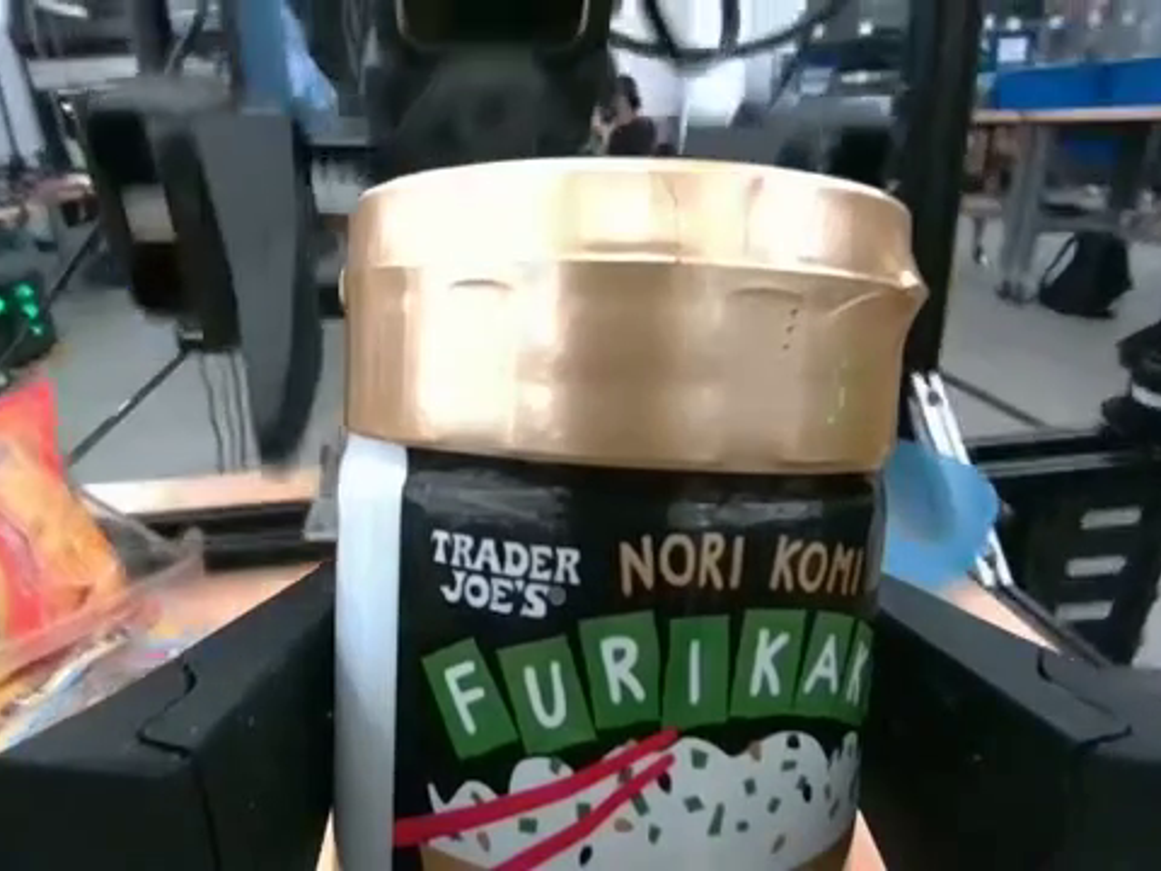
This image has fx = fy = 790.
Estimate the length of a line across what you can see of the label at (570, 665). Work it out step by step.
True size ~ 4.5 cm
Opposite edges: (397, 659), (868, 677)
Apparent size = sqrt((868 - 397)**2 + (677 - 659)**2) = 471 px
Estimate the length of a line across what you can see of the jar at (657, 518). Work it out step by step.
True size ~ 5.3 cm
Opposite edges: (338, 510), (882, 524)
Apparent size = sqrt((882 - 338)**2 + (524 - 510)**2) = 544 px
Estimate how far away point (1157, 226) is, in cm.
352.1
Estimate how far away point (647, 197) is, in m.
0.065
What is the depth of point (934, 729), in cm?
7.5
